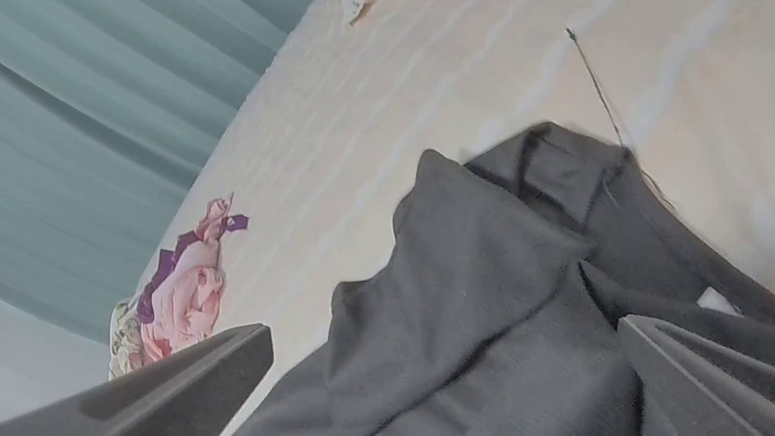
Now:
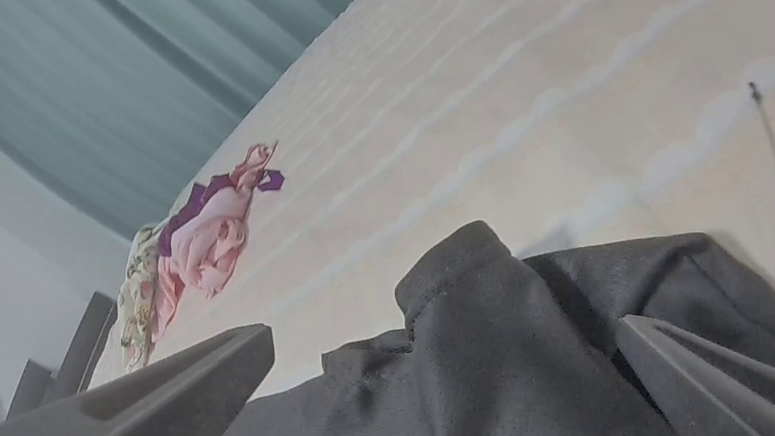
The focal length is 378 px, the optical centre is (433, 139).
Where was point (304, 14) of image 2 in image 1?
[231, 78]
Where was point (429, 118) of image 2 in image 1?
[364, 125]
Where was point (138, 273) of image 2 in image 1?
[123, 347]
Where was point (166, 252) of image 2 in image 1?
[148, 317]
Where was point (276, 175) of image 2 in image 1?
[240, 218]
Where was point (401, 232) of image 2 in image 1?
[358, 210]
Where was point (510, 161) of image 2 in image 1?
[427, 131]
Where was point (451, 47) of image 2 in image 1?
[371, 69]
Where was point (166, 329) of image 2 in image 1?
hidden
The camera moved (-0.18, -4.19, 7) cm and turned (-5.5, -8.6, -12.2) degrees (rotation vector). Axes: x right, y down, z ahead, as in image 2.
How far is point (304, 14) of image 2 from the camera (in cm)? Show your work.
Match in image 1: (231, 78)
Lens distortion: too large to triangulate
Depth by eye: about 150.3 cm
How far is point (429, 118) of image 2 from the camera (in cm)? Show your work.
Match in image 1: (364, 125)
Lens distortion: small
Without the rotation = (364, 125) rotated by (5.5, 8.6, 12.2) degrees = (429, 81)
Shift in y = 81 - 118 = -37 px
Pixels from centre = 81 - 139 = -58 px
Depth = (focal length * move down - pixels from centre * move ahead) / shift = (378 * (-4.19) - (-58) * 7) / (-37) = (-1583.82 - (-406)) / (-37) = -1177.82 / (-37) = 31.8 cm
